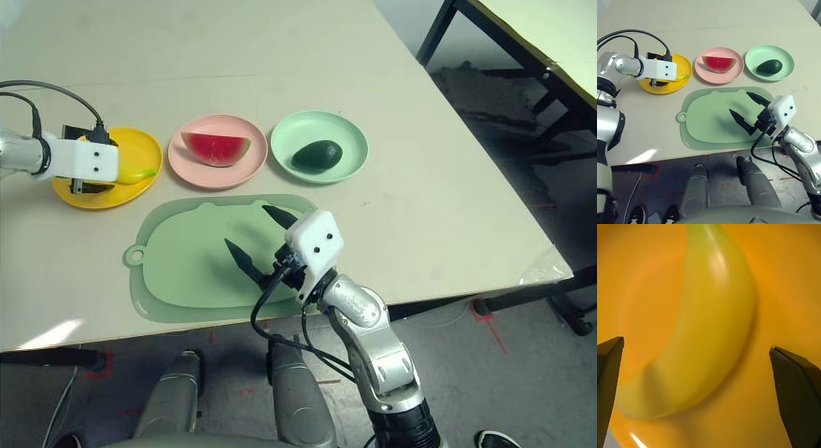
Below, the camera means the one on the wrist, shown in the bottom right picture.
Q: What's the distance to the spot at [609, 303] from the camera position? A rough figure will do.
A: 17 centimeters.
Q: Depth difference? the spot at [638, 446] vs. the spot at [782, 336]. A rough figure will do.
A: 7 centimeters.
Q: how far away is the spot at [609, 303] from the spot at [732, 402]
A rough figure will do.
A: 10 centimeters.
Q: What is the depth value of the spot at [743, 410]? A rough figure will do.
A: 15 centimeters.
Q: Find the real distance, not the image one, between the spot at [646, 234] and the spot at [638, 446]. A rough figure will do.
A: 15 centimeters.
